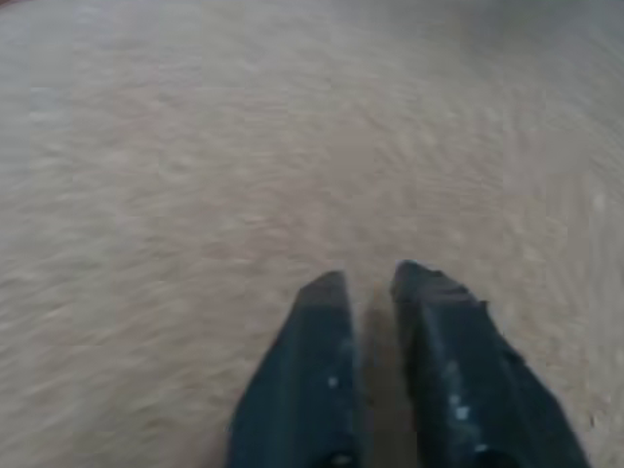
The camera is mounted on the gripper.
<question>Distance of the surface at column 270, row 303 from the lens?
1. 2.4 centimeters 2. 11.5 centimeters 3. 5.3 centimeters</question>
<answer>2. 11.5 centimeters</answer>
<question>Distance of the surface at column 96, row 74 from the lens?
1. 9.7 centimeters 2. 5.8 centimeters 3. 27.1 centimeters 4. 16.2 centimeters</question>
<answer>4. 16.2 centimeters</answer>
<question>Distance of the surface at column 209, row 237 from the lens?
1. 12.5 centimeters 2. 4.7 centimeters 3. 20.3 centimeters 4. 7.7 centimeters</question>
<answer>1. 12.5 centimeters</answer>
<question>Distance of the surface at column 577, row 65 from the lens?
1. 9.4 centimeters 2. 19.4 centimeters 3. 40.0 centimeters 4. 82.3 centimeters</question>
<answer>2. 19.4 centimeters</answer>
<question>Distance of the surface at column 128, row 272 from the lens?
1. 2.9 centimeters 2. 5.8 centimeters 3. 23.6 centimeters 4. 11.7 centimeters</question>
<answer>4. 11.7 centimeters</answer>
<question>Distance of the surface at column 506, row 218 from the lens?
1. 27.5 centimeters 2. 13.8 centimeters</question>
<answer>2. 13.8 centimeters</answer>
